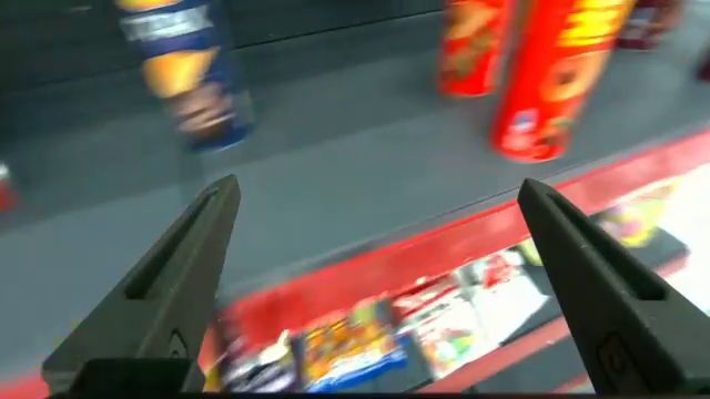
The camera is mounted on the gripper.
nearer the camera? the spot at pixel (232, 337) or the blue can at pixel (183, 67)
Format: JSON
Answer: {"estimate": "spot at pixel (232, 337)"}
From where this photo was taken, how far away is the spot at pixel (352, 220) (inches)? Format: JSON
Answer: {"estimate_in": 11.6}
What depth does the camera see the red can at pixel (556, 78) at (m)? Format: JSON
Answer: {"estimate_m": 0.283}
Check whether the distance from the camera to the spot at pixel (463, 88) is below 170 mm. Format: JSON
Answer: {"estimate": false}
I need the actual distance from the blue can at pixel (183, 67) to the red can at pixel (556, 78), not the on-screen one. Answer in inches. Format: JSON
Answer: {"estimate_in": 12.1}
